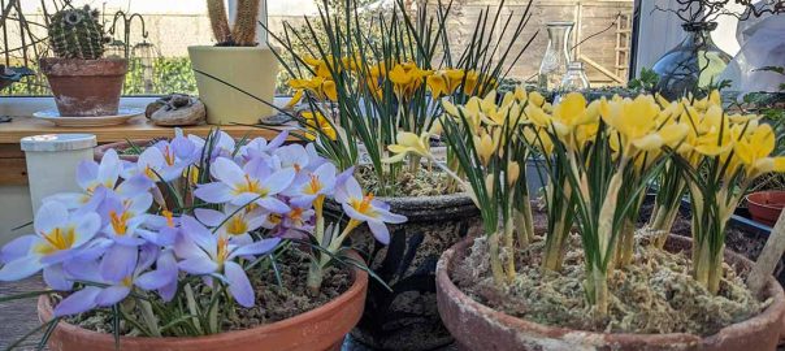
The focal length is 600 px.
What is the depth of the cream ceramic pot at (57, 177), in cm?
79.7
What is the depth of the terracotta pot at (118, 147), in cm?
94.8
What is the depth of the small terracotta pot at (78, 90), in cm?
132.9
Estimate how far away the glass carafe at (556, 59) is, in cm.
118.0
